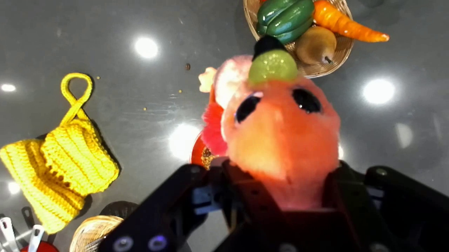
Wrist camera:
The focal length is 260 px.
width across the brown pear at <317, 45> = 6.5 centimetres
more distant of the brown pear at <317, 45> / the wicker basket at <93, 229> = The wicker basket
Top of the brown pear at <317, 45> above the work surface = 10.0 centimetres
